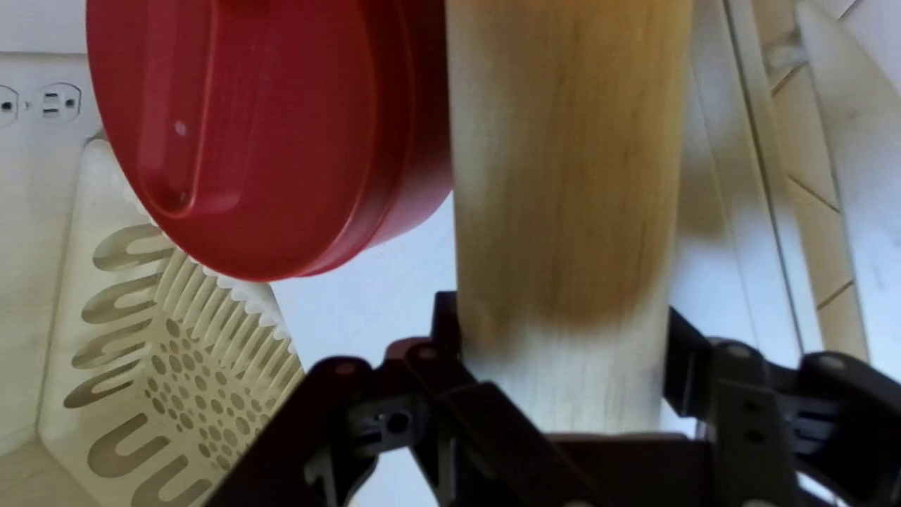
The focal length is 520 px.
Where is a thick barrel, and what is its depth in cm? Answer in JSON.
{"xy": [562, 175], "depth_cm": 10.9}
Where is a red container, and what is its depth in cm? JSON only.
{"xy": [267, 141], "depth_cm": 15.1}
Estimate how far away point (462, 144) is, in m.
0.119
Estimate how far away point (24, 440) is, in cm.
64.1
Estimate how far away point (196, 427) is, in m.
0.678
